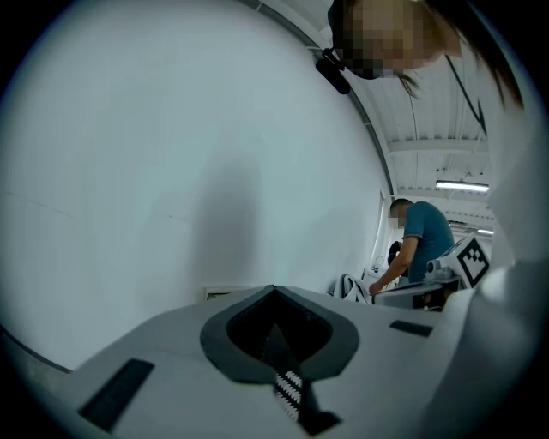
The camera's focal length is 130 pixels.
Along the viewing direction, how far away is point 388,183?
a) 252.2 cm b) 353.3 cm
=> a) 252.2 cm
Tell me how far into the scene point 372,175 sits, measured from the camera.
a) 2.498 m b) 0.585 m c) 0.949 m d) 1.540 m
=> d) 1.540 m
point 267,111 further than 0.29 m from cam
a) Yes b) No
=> a) Yes
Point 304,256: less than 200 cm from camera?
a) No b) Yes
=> b) Yes
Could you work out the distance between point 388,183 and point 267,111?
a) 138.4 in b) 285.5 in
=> a) 138.4 in
